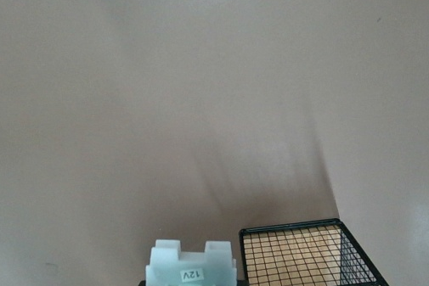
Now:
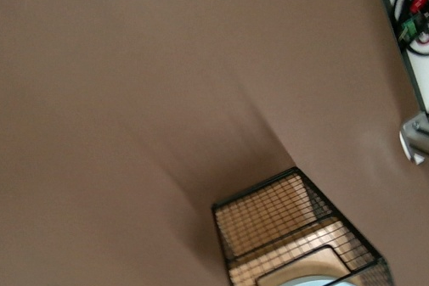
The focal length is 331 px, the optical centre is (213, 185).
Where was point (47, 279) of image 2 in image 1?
[47, 255]
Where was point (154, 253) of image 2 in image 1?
hidden
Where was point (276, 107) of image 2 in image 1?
[339, 153]
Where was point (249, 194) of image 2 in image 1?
[283, 231]
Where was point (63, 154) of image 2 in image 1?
[110, 133]
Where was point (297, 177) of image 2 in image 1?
[338, 231]
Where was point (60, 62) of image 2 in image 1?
[141, 42]
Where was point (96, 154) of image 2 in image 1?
[143, 144]
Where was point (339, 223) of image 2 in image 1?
out of view
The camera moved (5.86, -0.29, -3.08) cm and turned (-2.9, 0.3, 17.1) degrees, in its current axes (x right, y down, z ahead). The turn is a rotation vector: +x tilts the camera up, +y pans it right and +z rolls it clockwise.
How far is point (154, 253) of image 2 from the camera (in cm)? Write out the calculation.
Same point in image 1: hidden, so can't triangulate
Estimated depth ≈ 58.1 cm
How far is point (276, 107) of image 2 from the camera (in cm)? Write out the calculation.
Same point in image 1: (339, 153)
Lens distortion: small
With the camera's turn undone = (339, 153) rotated by (2.9, -0.3, -17.1) degrees = (321, 101)
Shift in x = 321 − 276 = 45 px
Pixels from centre = 321 − 213 = 108 px
Depth = (focal length × move right − pixels from centre × move ahead) / shift = (331 × 5.86 − 108 × (-3.08)) / 45 = (1939.66 − (-332.64)) / 45 = 2272.3 / 45 = 50.5 cm
